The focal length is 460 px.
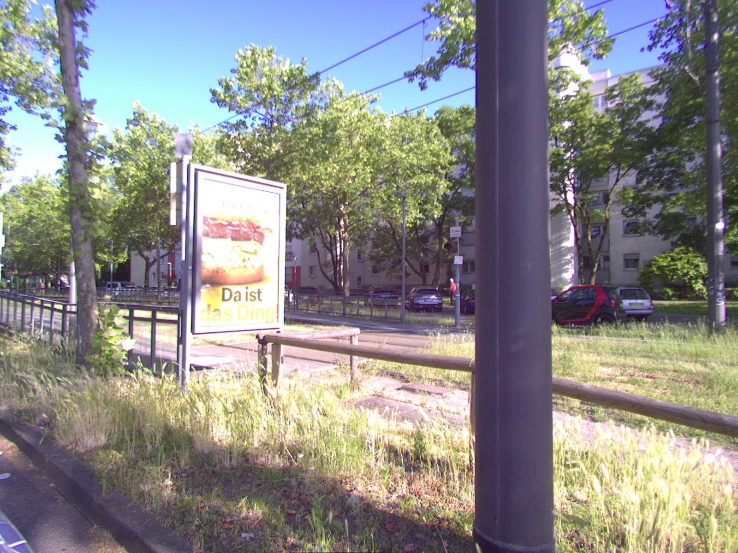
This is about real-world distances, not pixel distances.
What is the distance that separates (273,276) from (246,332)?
83 centimetres

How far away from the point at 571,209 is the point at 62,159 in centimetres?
3402

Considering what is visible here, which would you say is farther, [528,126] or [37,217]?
[37,217]

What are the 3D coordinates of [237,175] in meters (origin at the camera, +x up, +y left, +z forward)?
(1.24, 1.66, 5.72)

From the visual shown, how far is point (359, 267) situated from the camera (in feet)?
175

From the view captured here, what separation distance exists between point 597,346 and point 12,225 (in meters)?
55.4

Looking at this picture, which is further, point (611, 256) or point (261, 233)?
point (611, 256)

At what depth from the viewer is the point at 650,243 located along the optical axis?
126ft

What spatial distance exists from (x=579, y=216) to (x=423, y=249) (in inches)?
612

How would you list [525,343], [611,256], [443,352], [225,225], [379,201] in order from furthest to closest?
[611,256], [379,201], [525,343], [443,352], [225,225]

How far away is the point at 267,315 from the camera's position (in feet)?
19.7

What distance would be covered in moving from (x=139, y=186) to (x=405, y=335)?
22342mm

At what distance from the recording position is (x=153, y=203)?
32022 millimetres

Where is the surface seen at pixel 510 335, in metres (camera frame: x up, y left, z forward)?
(-1.45, -3.56, 11.83)

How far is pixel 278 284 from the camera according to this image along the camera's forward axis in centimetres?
613

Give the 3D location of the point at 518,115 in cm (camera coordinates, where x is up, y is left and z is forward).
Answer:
(66, -63, 198)

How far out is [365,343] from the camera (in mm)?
11530

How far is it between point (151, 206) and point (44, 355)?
88.6 feet

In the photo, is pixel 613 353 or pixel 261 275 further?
pixel 613 353

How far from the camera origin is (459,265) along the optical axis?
155 ft

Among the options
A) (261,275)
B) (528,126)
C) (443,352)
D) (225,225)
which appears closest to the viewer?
(528,126)

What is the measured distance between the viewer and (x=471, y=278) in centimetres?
4660

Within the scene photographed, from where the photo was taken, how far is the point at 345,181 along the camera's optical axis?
101ft
